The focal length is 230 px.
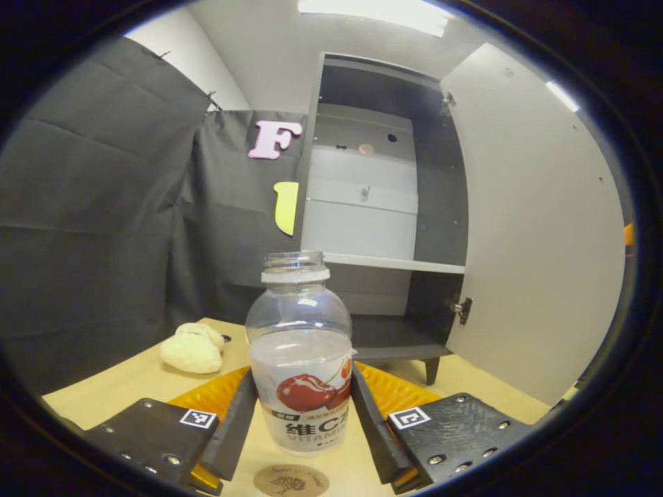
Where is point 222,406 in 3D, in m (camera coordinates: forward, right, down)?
(0.074, -0.052, 0.093)

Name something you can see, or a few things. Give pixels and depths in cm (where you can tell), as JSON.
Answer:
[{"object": "grey cabinet", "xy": [382, 207], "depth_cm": 48.5}, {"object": "cream plush toy", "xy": [193, 349]}, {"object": "round brown coaster", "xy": [291, 481]}, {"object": "wooden table", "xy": [135, 386]}]

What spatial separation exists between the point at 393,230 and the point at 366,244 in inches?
2.94

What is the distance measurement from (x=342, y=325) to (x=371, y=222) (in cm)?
40.1

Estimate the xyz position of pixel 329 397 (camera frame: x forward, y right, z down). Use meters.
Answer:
(0.091, 0.002, 0.088)

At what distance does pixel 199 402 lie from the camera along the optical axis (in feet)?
0.234

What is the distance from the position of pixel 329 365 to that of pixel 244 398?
53 millimetres

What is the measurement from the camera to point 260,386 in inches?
3.66

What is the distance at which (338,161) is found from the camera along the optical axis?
1.552 feet

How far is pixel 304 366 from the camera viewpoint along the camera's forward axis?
8.8 cm

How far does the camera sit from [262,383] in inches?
3.62

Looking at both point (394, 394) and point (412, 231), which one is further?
point (412, 231)

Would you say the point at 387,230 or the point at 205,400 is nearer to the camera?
the point at 205,400

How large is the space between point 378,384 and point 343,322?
5.0 cm

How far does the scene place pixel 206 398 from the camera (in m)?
0.077

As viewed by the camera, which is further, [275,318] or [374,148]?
[374,148]

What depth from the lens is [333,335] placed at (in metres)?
0.101

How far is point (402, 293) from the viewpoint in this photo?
510mm
